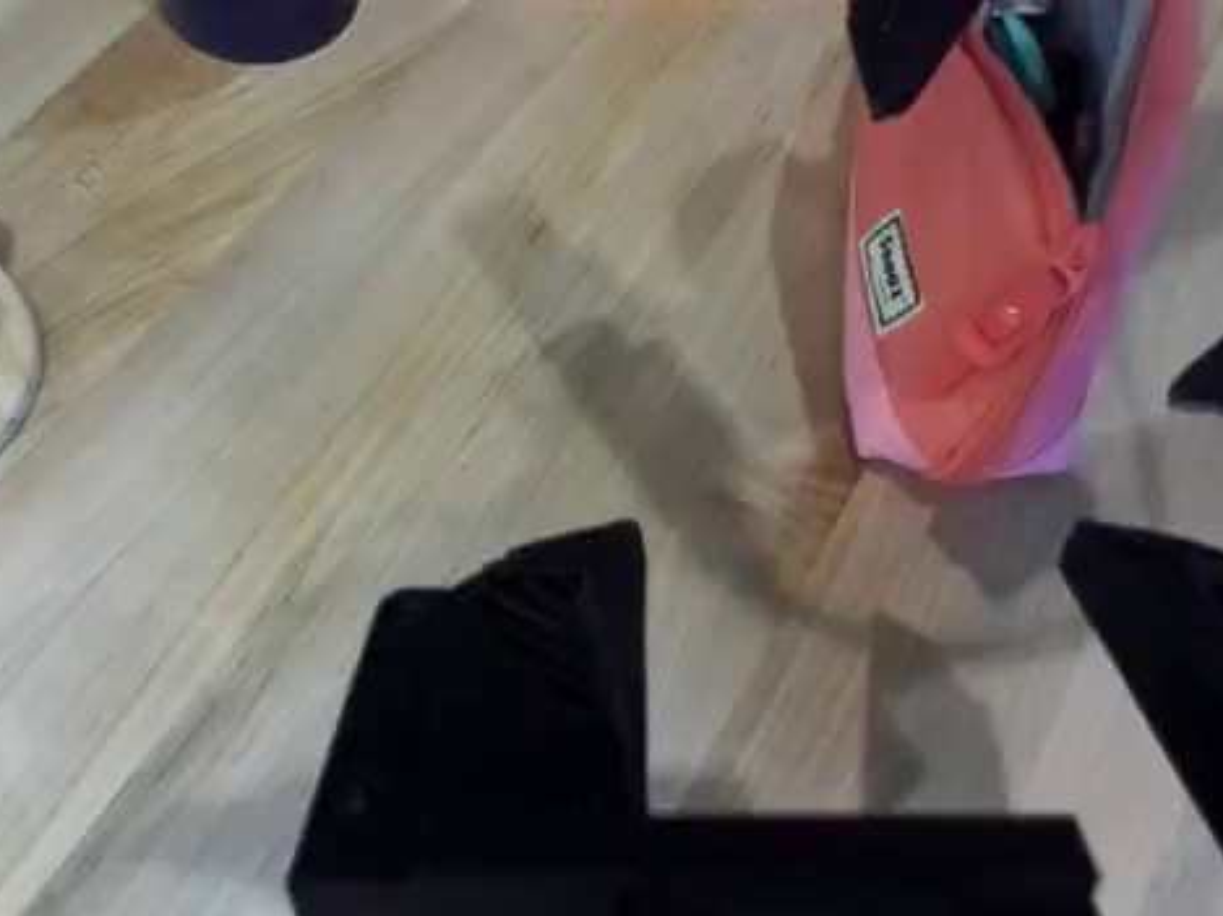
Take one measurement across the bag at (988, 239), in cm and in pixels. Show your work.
True size ≈ 9.1 cm
Opposite edges: (847, 237), (1137, 242)
Apparent size = sqrt((1137 - 847)^2 + (242 - 237)^2) = 290 px
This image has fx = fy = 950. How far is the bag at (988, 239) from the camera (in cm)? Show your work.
Distance = focal length * true size / apparent size = 950 * 9.1 / 290 = 29.8 cm
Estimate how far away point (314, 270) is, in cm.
33.1
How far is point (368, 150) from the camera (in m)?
0.352
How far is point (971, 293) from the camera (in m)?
0.276
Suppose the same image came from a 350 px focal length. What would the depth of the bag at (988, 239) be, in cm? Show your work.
Distance = focal length * true size / apparent size = 350 * 9.1 / 290 = 11.0 cm
